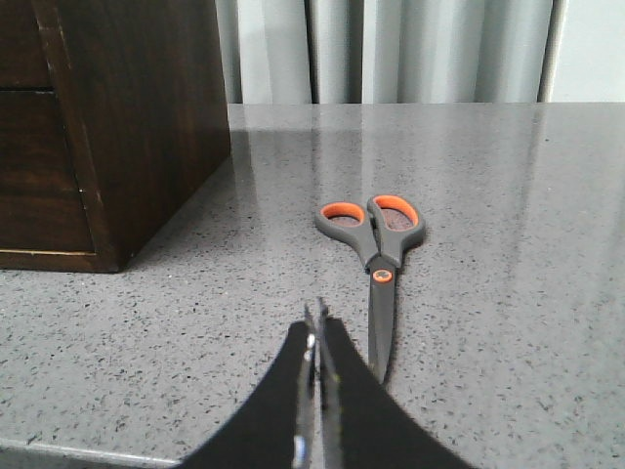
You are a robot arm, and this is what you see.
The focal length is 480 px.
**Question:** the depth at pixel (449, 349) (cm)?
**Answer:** Approximately 23.8 centimeters.

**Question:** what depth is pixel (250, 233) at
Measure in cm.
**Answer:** 35.8 centimeters.

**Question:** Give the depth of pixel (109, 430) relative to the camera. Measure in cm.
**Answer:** 19.9 centimeters, roughly.

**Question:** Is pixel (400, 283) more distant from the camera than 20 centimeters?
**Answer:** yes

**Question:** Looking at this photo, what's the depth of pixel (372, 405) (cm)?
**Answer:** It's about 7.7 centimeters away.

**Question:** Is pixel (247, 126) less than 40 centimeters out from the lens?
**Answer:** no

